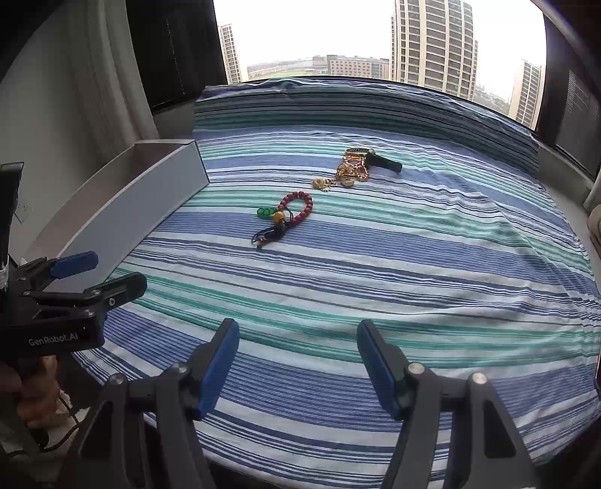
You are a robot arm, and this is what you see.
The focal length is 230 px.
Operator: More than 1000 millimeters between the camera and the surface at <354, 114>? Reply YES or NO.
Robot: NO
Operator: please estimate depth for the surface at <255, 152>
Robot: The camera is 500 millimeters from the surface at <255, 152>.
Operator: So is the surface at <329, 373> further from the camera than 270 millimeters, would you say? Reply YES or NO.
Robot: NO
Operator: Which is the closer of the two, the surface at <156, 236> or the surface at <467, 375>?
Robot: The surface at <467, 375> is closer to the camera.
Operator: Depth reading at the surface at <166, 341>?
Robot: Roughly 227 millimeters.
